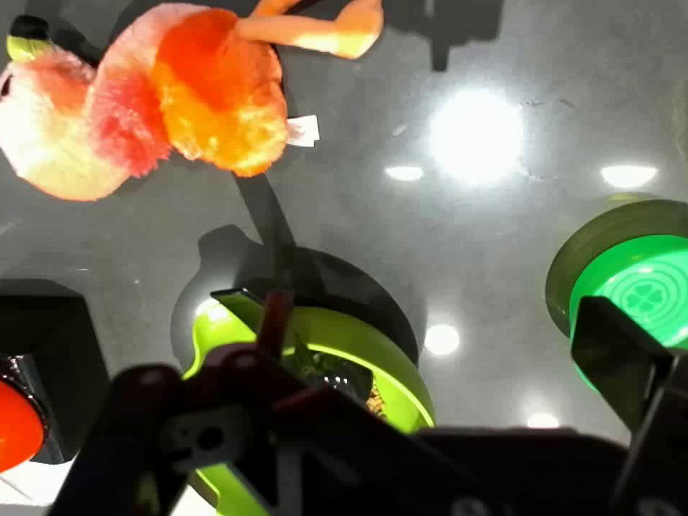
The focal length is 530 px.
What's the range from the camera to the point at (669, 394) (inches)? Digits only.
3.9
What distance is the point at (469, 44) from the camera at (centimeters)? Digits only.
30.4
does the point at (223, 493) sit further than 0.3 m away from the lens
Yes
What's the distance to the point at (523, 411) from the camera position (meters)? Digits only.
0.430
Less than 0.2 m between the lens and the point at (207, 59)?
No
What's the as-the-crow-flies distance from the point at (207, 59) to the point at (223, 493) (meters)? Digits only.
0.308
